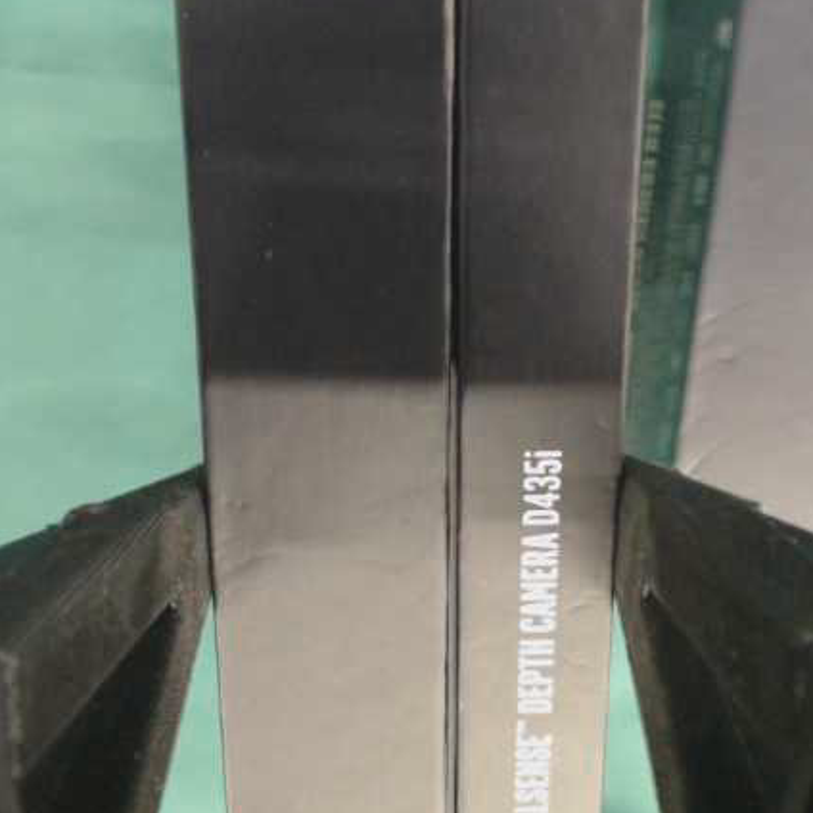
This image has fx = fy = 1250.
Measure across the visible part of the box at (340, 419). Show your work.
Physical size ~ 2.5 cm
Edge pixels: (204, 419), (447, 419)
Size in pixels = 447 - 204 = 243 px
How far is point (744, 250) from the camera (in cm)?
22.3
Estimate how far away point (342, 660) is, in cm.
13.6
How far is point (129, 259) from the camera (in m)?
0.32
